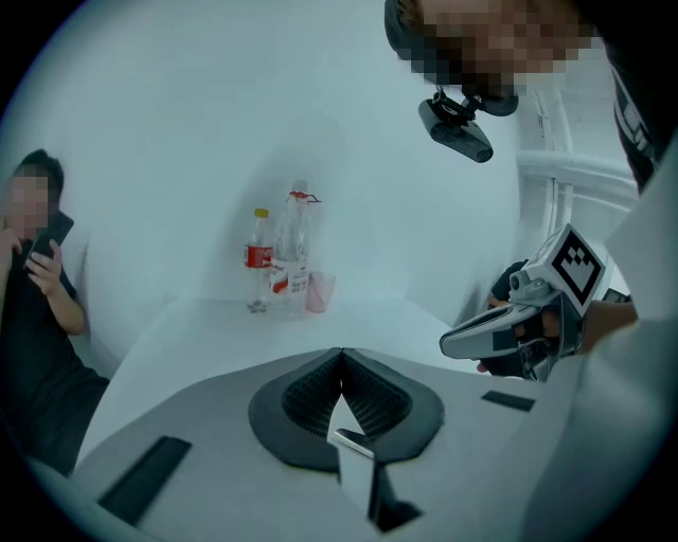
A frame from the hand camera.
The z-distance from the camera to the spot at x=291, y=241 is 36.3 centimeters.
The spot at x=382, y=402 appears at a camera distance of 6.3 centimeters.
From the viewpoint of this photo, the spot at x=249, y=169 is 30.0 centimeters away.
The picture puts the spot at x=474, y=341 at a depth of 12.1 centimeters.
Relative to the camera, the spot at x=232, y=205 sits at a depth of 30.4 centimeters.
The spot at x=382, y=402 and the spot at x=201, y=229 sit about 42.6 centimeters from each other.
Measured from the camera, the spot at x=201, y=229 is 28.5 centimeters away.
